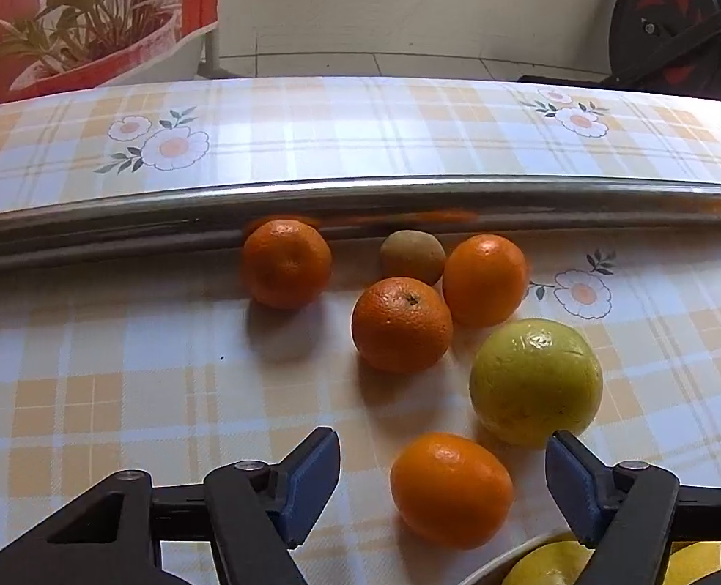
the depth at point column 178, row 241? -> 22.4 cm
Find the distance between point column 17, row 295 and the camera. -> 21.3 cm
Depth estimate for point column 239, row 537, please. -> 7.6 cm
